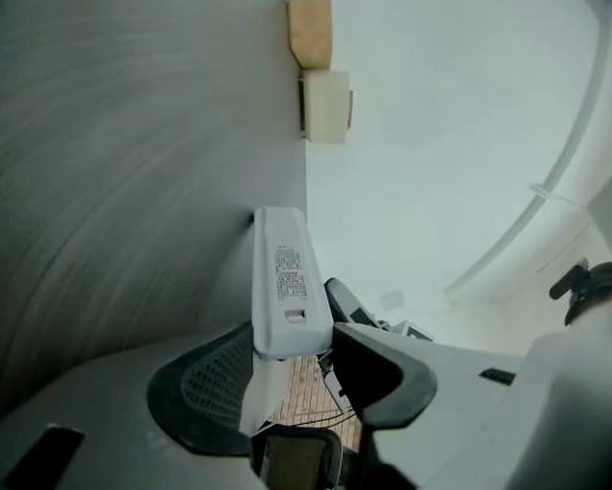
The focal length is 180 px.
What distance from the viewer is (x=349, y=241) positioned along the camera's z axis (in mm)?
1022

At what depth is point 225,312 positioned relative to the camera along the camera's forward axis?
0.137 m

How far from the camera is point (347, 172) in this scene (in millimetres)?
699

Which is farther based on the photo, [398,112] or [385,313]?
[385,313]

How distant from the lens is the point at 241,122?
0.124m

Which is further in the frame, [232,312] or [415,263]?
[415,263]

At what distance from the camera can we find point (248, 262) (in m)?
0.149

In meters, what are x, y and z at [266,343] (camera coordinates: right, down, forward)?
(-0.020, 0.051, 0.084)

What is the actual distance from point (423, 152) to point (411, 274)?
36.35 inches

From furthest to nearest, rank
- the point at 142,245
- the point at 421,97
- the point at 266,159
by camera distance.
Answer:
the point at 421,97 → the point at 266,159 → the point at 142,245

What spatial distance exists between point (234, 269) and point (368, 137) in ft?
2.176

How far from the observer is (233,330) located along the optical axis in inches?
3.01

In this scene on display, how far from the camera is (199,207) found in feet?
0.295

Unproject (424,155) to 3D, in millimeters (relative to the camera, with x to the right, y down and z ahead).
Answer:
(472, -346, 593)

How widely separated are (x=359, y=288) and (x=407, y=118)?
49.22 inches

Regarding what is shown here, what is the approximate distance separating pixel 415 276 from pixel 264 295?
1.455 metres

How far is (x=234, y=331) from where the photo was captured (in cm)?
7.5

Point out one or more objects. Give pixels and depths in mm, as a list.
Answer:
- remote [287,283]: 103 mm
